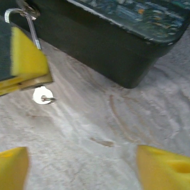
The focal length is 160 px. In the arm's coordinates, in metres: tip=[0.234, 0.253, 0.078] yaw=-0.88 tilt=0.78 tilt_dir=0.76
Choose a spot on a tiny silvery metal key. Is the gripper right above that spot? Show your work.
Tiny silvery metal key: at (41, 96)
Where the gripper would land: (86, 151)
Offset right in the picture ≈ -0.048 m
Offset up in the picture ≈ 0.058 m
Picture right, in the arm's axes = (cos(yaw), sin(yaw)) = (cos(-0.88), sin(-0.88)) = (0.637, -0.771)
Picture up, in the arm's axes = (-sin(yaw), cos(yaw)) = (0.771, 0.637)
Move = offset right × picture right + offset up × picture up = -0.048 × (0.637, -0.771) + 0.058 × (0.771, 0.637) = (0.014, 0.074) m
New position = tip + move = (0.234, 0.253) + (0.014, 0.074) = (0.248, 0.327) m
Distance to move = √(0.014² + 0.074²) = 0.075 m
Lined up (within 0.02 m)? 0.075 ≥ 0.02, so no
